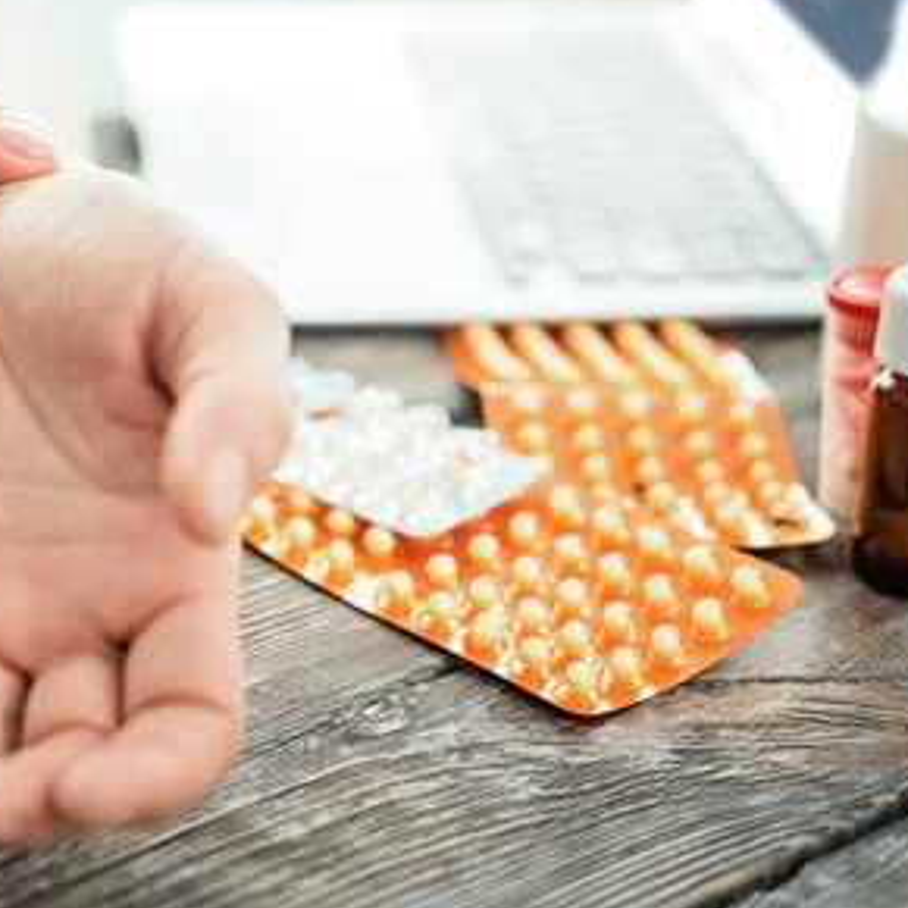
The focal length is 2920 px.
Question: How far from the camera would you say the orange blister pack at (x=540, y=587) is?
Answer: About 23.5 inches

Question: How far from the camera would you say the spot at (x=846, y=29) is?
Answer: About 32.7 inches

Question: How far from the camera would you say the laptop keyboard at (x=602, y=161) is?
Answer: About 32.0 inches

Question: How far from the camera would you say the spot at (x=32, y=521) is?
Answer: About 20.8 inches

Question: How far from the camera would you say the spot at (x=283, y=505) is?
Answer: About 25.1 inches

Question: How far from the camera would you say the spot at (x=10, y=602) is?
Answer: About 20.6 inches

